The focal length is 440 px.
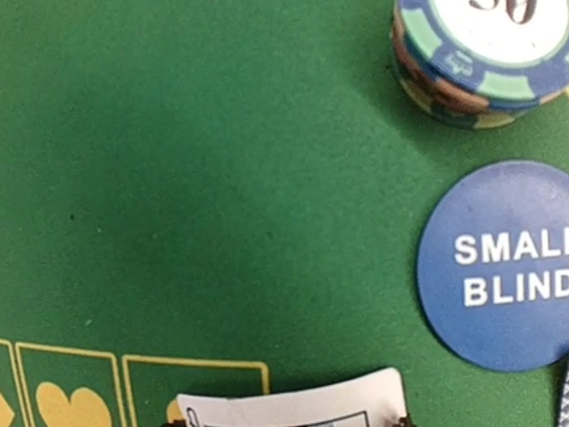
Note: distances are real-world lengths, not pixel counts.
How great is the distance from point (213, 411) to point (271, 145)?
2.65 inches

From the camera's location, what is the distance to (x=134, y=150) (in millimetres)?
113

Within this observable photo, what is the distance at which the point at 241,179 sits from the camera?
0.349 ft

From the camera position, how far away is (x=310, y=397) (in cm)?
9.6

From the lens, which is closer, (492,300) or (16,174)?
(492,300)

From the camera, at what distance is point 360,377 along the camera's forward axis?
96 mm

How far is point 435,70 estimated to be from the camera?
0.238ft

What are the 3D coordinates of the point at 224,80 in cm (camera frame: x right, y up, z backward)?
(-1.5, 3.3, -10.8)

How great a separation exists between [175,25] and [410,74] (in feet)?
0.212

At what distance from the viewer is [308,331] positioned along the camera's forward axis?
0.103 m

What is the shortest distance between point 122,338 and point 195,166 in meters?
0.052

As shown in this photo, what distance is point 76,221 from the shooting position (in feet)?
0.388

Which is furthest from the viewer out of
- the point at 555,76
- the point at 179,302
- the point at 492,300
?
the point at 179,302

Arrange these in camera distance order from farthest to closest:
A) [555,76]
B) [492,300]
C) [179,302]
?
1. [179,302]
2. [492,300]
3. [555,76]

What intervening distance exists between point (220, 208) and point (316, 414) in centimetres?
5.5

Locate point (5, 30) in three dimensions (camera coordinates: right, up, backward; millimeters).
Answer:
(-99, 66, -127)

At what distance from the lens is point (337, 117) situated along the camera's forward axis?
0.101 meters

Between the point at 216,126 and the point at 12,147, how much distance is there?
7.4 centimetres

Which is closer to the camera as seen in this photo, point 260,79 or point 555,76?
point 555,76

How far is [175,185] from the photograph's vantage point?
11.1 cm

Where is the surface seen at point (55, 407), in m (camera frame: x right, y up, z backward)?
(-0.075, -0.063, -0.122)

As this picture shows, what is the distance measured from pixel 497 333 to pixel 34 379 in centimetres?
13.8
